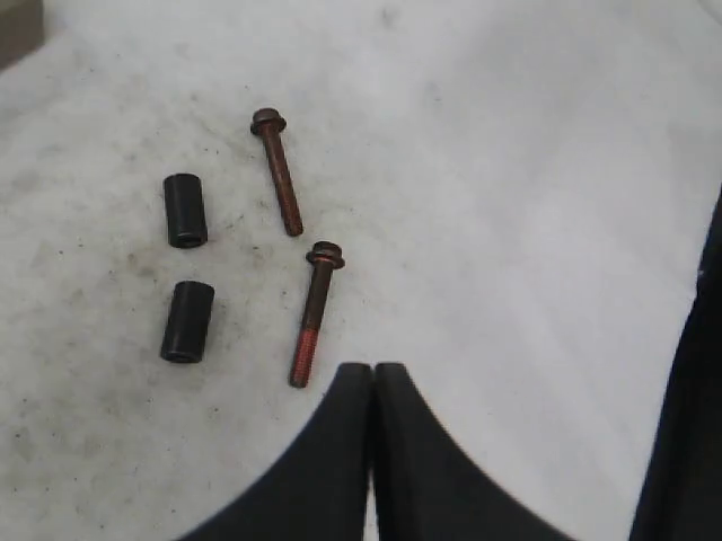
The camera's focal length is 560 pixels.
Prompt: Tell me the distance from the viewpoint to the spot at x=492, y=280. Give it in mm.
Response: 329 mm.

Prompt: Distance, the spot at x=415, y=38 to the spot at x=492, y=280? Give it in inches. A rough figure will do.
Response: 7 in.

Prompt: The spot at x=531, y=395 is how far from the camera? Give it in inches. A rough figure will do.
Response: 12 in.

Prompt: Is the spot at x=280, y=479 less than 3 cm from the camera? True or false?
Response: False.

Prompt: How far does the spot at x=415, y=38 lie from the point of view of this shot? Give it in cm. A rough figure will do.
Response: 40 cm.

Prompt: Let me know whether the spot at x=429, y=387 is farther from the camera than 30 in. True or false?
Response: False.

